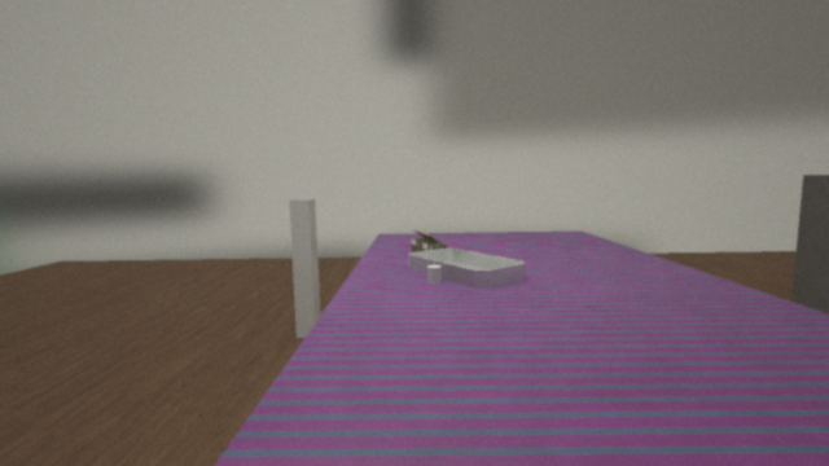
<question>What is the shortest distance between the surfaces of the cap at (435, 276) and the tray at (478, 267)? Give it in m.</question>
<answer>0.014</answer>
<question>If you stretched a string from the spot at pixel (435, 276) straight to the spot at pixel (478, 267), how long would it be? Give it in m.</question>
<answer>0.166</answer>
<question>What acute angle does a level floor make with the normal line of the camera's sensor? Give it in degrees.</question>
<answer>7</answer>
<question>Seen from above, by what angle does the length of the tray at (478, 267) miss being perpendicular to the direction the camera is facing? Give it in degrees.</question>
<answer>55</answer>
